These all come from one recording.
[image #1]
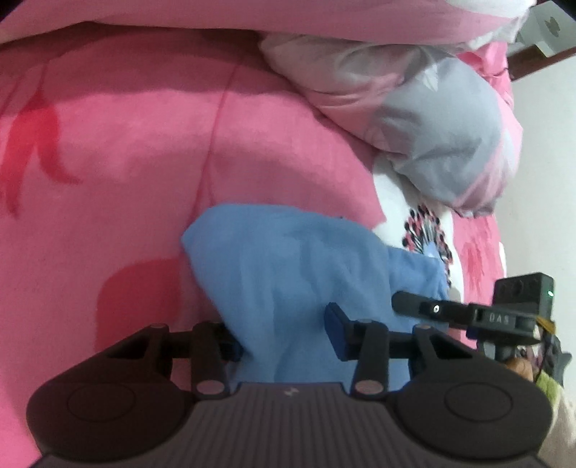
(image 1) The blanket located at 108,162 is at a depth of 0.103 m.
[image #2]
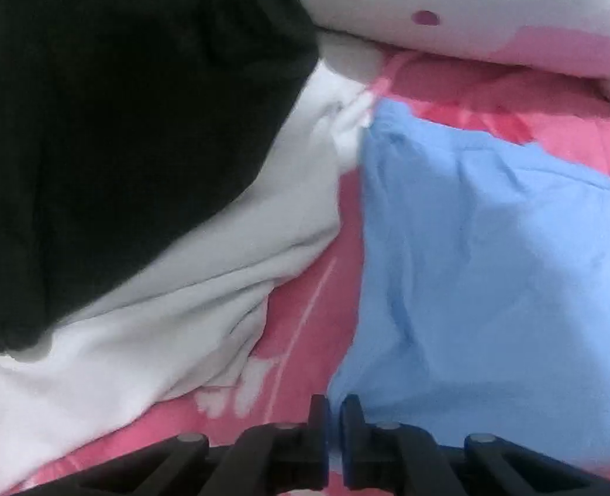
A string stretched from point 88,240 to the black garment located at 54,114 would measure 0.058 m.
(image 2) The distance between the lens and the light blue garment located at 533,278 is 0.246 m.
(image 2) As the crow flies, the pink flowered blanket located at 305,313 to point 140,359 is 0.088 m.
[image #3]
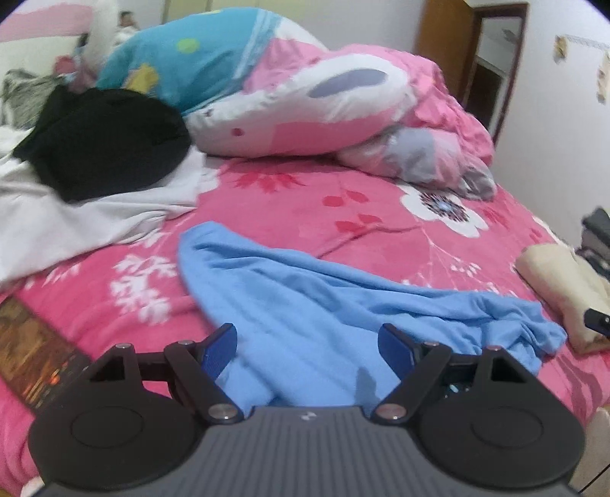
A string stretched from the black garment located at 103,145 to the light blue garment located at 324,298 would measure 0.330 m.
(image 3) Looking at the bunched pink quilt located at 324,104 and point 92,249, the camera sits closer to point 92,249.
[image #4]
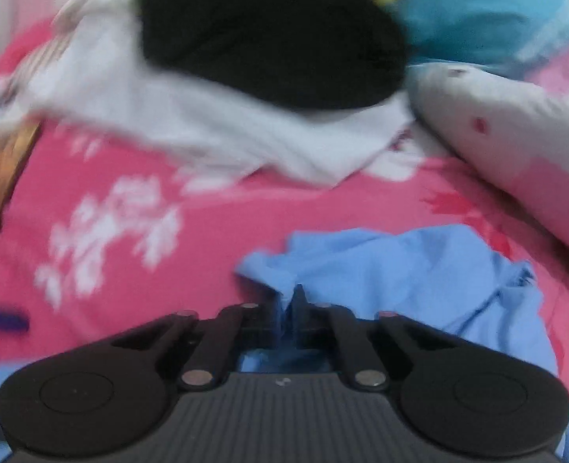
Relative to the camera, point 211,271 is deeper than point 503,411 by 0.165 m.
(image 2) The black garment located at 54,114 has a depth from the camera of 0.158 m.
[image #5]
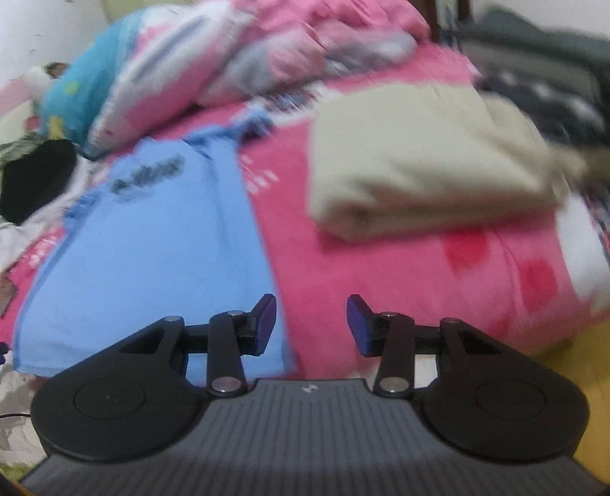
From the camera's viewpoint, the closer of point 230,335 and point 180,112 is point 230,335.
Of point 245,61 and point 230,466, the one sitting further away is point 245,61.
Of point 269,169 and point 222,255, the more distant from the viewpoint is point 269,169.
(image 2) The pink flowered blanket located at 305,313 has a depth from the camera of 0.229 m.
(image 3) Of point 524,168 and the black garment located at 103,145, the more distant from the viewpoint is point 524,168.
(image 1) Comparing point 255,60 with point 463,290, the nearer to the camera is point 255,60.
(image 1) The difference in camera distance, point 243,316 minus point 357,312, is -0.044 m.
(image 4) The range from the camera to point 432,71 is 0.298 m.
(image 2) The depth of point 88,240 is 0.176 m.
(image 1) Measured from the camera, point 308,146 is 0.182 m away.
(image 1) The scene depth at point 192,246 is 0.117 m.
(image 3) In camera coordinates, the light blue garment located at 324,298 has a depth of 0.256 m.
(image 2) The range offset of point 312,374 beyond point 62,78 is 0.057 m.
